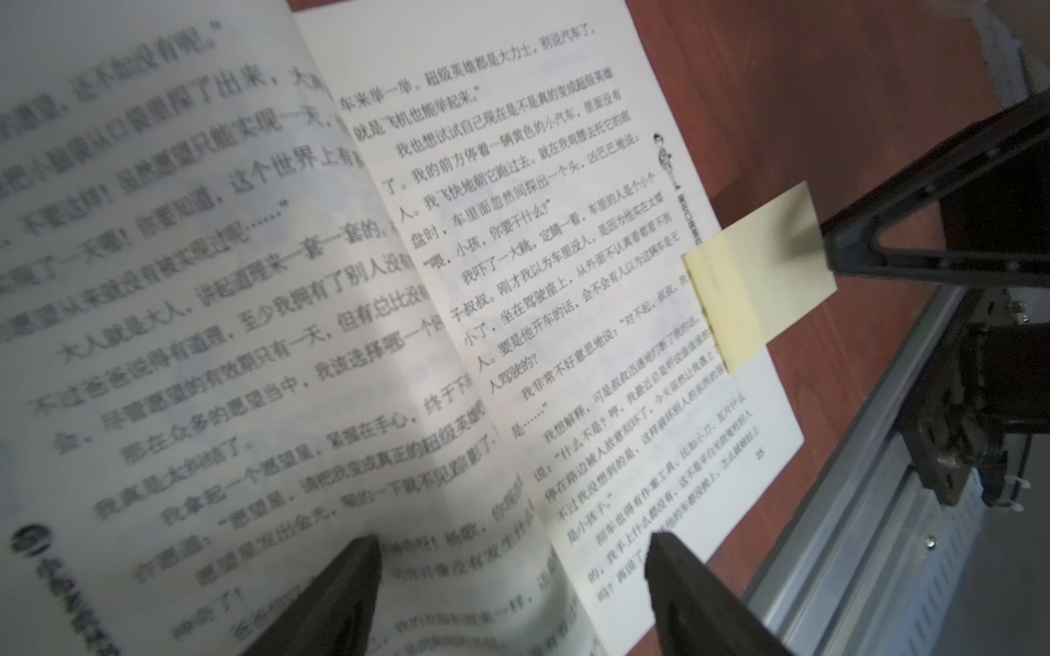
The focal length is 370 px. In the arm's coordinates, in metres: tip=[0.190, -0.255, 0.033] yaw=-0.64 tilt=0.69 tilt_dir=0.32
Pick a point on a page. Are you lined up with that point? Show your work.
Page: at (530, 167)
Going straight down, the gripper lands at: (486, 507)
Offset right in the picture ≈ 0.016 m
Offset up in the picture ≈ 0.108 m
Picture right, in the arm's axes = (cos(yaw), sin(yaw)) = (cos(-0.64), sin(-0.64)) = (0.802, -0.597)
Picture up, in the arm's axes = (-sin(yaw), cos(yaw)) = (0.597, 0.802)
Move = offset right × picture right + offset up × picture up = 0.016 × (0.802, -0.597) + 0.108 × (0.597, 0.802) = (0.077, 0.077) m
Target = tip + move = (0.190, -0.255) + (0.077, 0.077) = (0.267, -0.178) m
Length of the move = √(0.077² + 0.077²) = 0.109 m
Lined up (within 0.02 m)? 0.109 ≥ 0.02, so no
